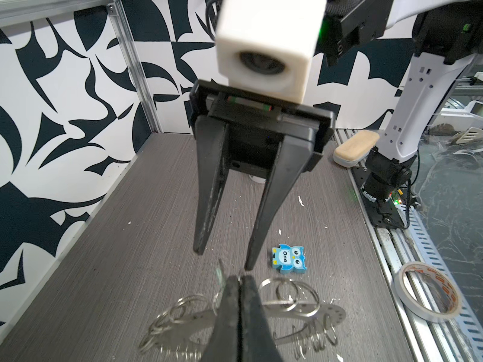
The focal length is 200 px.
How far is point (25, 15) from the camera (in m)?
0.382
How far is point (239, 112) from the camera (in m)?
0.134
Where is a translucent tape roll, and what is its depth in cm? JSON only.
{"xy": [436, 317], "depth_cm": 35.2}
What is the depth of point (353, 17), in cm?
16.7
